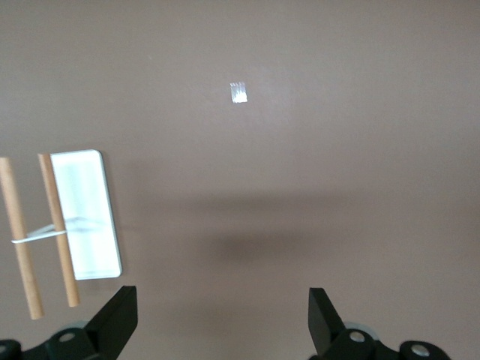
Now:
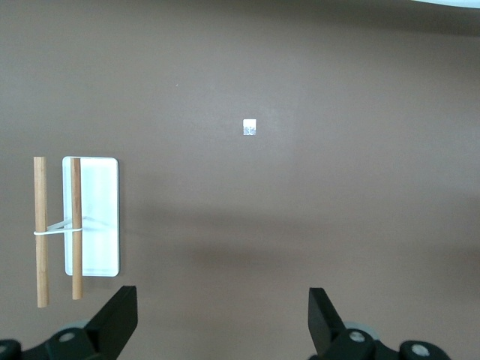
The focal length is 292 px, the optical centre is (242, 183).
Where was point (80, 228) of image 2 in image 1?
[64, 230]
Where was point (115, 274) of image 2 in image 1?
[118, 274]
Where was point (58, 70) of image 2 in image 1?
[20, 61]
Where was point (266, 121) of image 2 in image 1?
[257, 83]
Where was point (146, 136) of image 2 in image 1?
[126, 120]
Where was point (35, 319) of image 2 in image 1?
[47, 328]
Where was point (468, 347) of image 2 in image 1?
out of view
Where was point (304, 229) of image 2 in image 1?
[318, 201]
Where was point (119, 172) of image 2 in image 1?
[104, 165]
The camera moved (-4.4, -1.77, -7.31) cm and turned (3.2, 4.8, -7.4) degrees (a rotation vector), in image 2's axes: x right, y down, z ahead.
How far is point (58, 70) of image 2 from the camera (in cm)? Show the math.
Same point in image 1: (20, 61)
Lens distortion: small
With the camera's turn undone = (20, 61) rotated by (-3.2, -4.8, 7.4) degrees = (3, 42)
Disparity in x = 3 - 58 = -55 px
Pixels from centre = 3 - 242 = -239 px
Depth = (focal length * move right - pixels from centre * move ahead) / disparity = (292 * (-4.4) - (-239) * (-7.31)) / (-55) = (-1284.8 - 1747.09) / (-55) = -3031.89 / (-55) = 55.1 cm
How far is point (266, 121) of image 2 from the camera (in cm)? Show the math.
Same point in image 1: (257, 83)
Lens distortion: small
With the camera's turn undone = (257, 83) rotated by (-3.2, -4.8, 7.4) degrees = (244, 102)
Disparity in x = 244 - 266 = -22 px
Pixels from centre = 244 - 242 = 2 px
Depth = (focal length * move right - pixels from centre * move ahead) / disparity = (292 * (-4.4) - 2 * (-7.31)) / (-22) = (-1284.8 - (-14.62)) / (-22) = -1270.18 / (-22) = 57.7 cm
